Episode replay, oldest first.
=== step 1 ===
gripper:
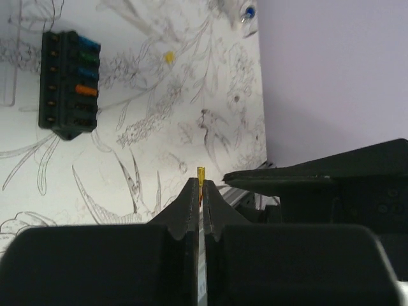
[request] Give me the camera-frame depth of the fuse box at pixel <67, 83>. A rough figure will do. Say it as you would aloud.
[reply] Twenty-three centimetres
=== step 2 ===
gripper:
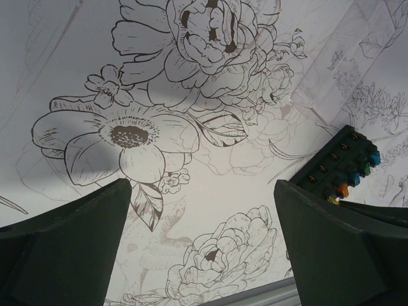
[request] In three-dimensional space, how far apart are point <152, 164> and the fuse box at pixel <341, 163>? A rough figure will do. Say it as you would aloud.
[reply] Nineteen centimetres
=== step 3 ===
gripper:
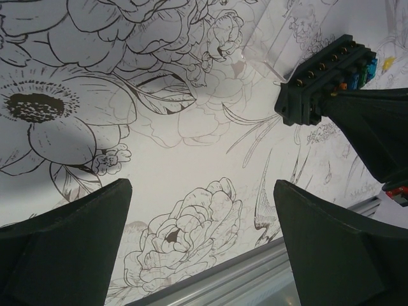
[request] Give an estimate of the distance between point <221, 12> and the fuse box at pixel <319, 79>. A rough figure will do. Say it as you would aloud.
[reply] Eleven centimetres
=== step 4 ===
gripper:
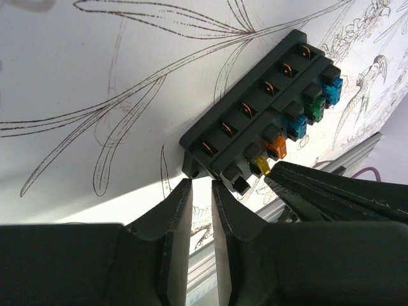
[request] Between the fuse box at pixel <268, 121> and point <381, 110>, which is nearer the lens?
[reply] The fuse box at pixel <268, 121>
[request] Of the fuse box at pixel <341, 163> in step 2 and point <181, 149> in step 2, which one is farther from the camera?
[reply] The fuse box at pixel <341, 163> in step 2
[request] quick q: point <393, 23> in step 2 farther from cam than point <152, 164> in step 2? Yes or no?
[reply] Yes
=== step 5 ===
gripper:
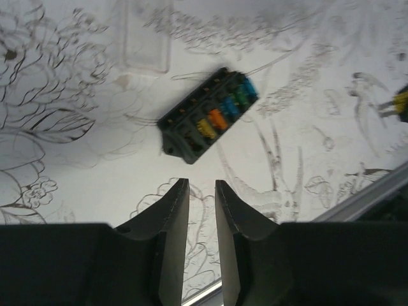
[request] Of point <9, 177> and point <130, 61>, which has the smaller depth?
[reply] Point <9, 177>
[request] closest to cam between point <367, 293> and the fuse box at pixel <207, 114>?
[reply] Point <367, 293>
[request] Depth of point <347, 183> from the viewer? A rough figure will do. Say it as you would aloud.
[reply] Thirty-nine centimetres
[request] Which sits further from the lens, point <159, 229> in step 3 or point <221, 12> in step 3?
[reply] Point <159, 229> in step 3
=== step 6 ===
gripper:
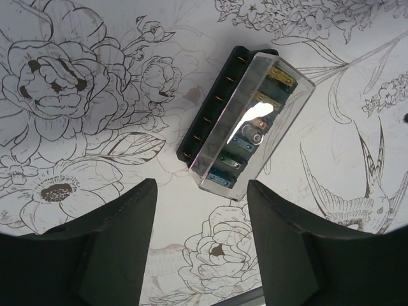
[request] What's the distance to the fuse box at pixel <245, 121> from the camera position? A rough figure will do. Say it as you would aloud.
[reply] Sixteen centimetres
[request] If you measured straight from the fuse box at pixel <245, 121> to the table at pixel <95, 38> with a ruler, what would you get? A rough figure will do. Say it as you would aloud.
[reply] Eleven centimetres
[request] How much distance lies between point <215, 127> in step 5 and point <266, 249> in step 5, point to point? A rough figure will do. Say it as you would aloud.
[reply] Nineteen centimetres
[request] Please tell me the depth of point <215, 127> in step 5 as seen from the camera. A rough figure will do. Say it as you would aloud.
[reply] Twenty-three centimetres
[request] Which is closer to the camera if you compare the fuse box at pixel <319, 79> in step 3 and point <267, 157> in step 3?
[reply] The fuse box at pixel <319, 79> in step 3
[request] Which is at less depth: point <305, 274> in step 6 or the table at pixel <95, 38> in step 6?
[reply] Point <305, 274> in step 6
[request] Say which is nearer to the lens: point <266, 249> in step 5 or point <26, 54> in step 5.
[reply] Point <266, 249> in step 5
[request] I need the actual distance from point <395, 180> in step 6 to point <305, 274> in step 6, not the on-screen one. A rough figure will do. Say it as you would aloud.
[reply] Twenty-six centimetres
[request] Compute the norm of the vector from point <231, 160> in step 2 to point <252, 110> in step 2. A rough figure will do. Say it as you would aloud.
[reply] Four centimetres
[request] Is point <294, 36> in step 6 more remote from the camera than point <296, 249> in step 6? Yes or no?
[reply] Yes
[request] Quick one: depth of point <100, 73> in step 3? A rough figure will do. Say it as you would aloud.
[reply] Thirteen centimetres
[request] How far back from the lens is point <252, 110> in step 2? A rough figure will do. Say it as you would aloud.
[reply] Nineteen centimetres
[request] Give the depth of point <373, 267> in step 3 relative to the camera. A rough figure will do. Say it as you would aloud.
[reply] Six centimetres
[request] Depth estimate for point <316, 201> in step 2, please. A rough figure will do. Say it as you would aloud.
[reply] Ten centimetres
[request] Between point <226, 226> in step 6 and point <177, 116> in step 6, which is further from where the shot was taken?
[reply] Point <226, 226> in step 6
